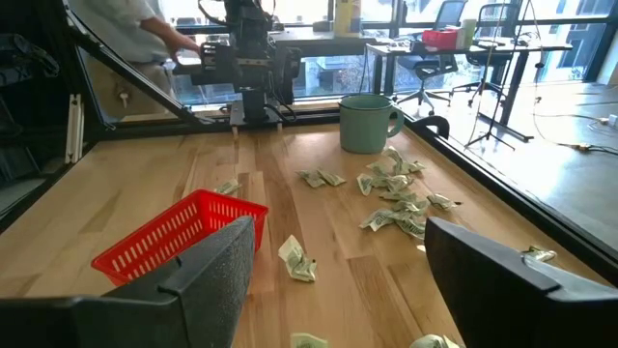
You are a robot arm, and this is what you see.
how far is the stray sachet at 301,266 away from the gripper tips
approximately 28.3cm
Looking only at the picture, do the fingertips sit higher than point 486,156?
no
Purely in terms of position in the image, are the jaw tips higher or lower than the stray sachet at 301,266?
higher
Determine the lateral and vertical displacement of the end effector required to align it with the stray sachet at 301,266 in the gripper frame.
left 2.5cm / down 17.8cm
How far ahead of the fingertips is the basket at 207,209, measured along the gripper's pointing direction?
approximately 27.9cm
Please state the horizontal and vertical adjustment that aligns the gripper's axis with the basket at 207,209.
left 15.2cm / down 13.3cm
